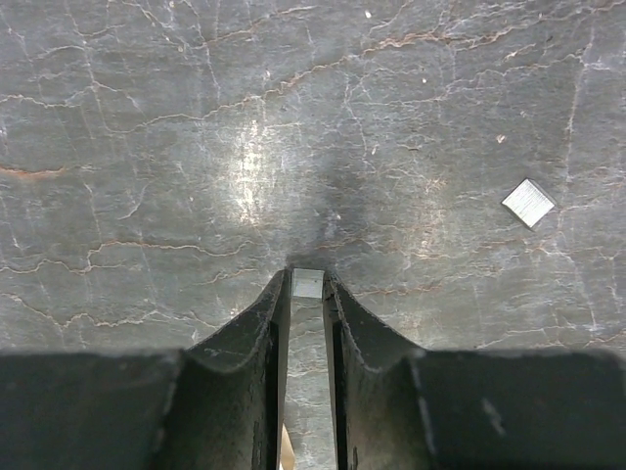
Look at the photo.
Question: What's the depth to the point at (185, 442)?
Options: 73 millimeters | 159 millimeters | 34 millimeters
Answer: 34 millimeters

Question: Tell me the distance from the camera to the point at (511, 70).
Options: 65 millimeters | 32 millimeters | 257 millimeters | 129 millimeters
Answer: 129 millimeters

Question: Range to the point at (479, 186)?
Options: 13 millimeters | 139 millimeters | 63 millimeters | 29 millimeters
Answer: 139 millimeters

Question: What's the difference between how far the point at (525, 308) is and how far the point at (69, 370) is from the camera?
Options: 115 millimeters | 200 millimeters
Answer: 115 millimeters

